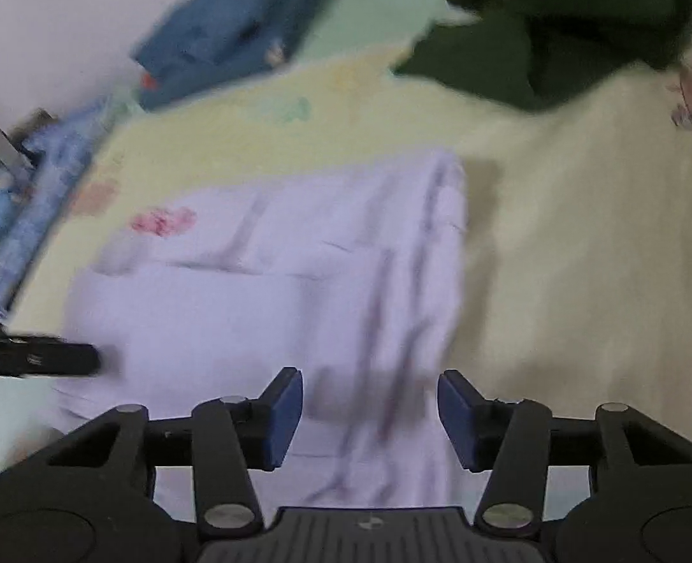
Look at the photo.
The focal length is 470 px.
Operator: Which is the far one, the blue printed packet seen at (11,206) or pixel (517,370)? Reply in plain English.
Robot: Comparing pixel (517,370) and the blue printed packet seen at (11,206), the more distant object is the blue printed packet seen at (11,206).
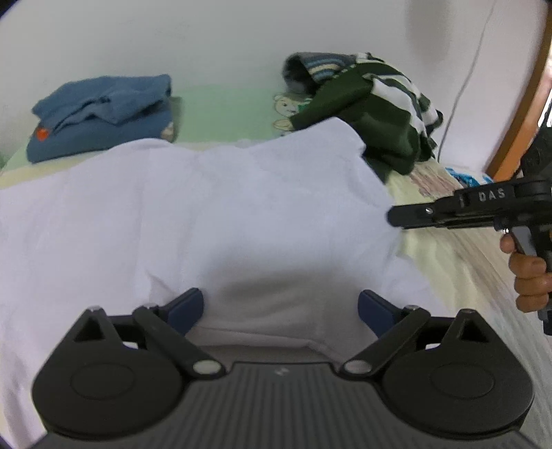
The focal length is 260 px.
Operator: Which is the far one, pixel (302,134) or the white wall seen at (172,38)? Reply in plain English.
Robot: Comparing the white wall seen at (172,38) and pixel (302,134), the more distant object is the white wall seen at (172,38).
